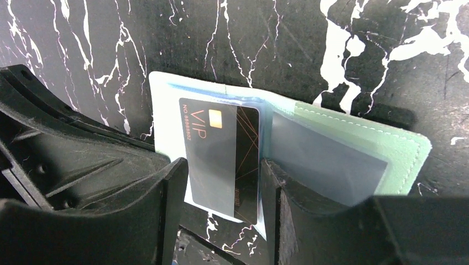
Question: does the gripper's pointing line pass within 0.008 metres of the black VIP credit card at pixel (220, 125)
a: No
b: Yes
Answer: a

